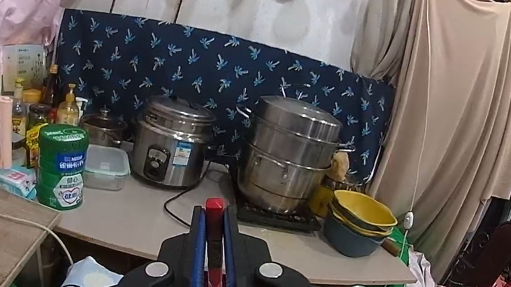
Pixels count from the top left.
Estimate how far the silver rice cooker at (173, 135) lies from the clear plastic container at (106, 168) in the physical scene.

approximately 8.5 inches

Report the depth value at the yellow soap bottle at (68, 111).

approximately 35.5 inches

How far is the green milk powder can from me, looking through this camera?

approximately 22.5 inches

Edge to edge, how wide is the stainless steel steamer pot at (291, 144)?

approximately 10.7 inches

